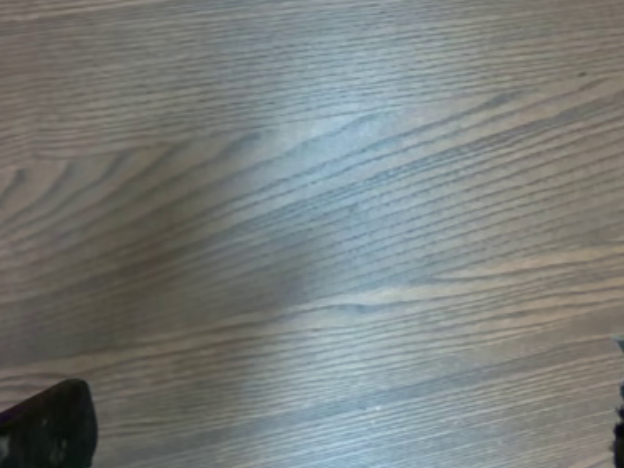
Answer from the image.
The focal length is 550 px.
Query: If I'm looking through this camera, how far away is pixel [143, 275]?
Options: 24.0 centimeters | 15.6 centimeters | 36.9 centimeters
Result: 36.9 centimeters
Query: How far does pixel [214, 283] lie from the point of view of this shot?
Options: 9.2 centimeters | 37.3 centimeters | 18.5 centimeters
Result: 37.3 centimeters
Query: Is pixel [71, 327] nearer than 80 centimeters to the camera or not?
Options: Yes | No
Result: Yes
